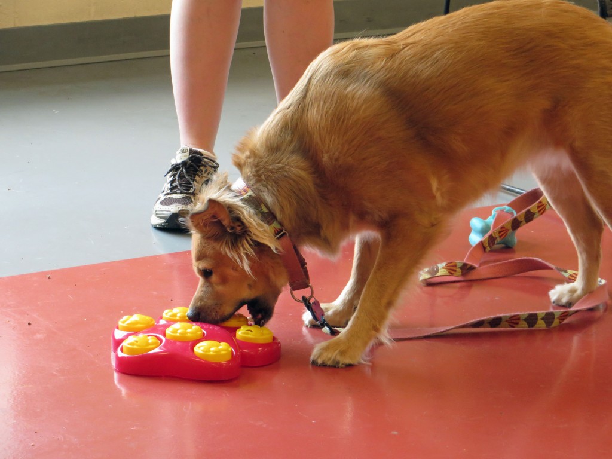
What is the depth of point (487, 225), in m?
3.02
